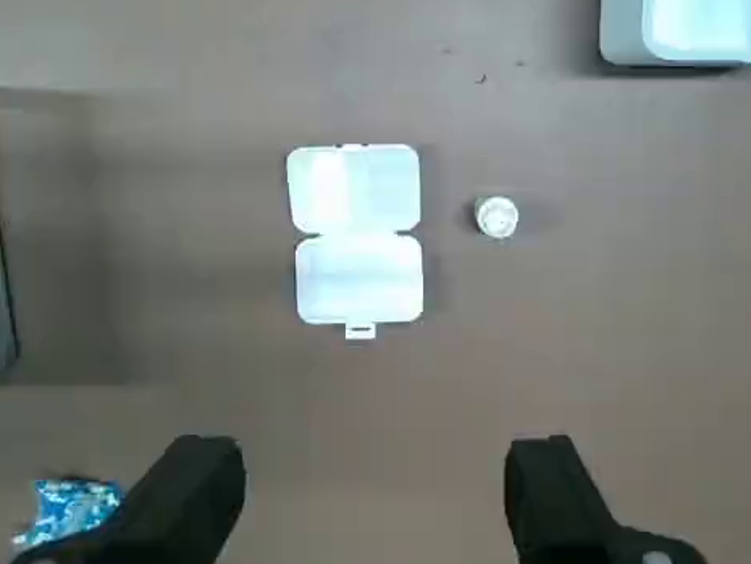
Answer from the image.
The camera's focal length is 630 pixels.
Before I go further, how long is the white medicine box @ (354, 194)?
A. 15.9 inches B. 4.1 inches C. 10.1 inches D. 6.4 inches
Answer: D
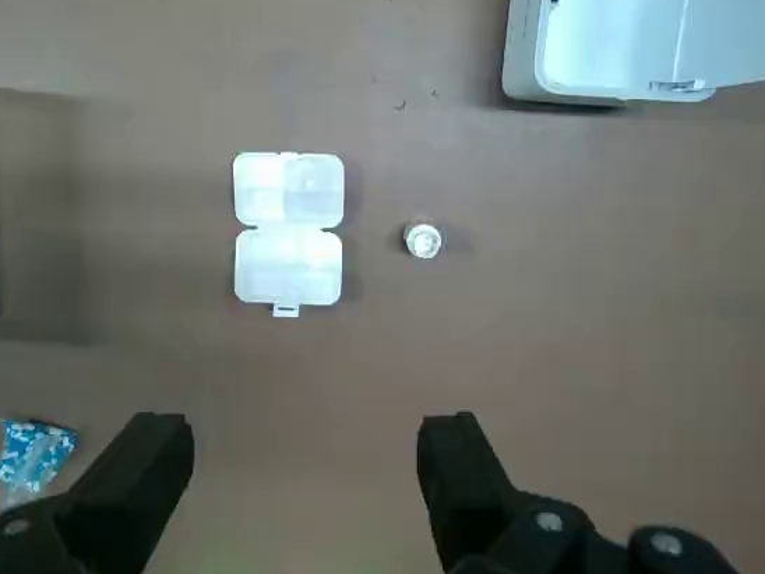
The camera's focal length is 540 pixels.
Before I go further, how long is the white plastic medicine box @ (288, 193)?
A. 4.0 inches B. 6.4 inches
Answer: B
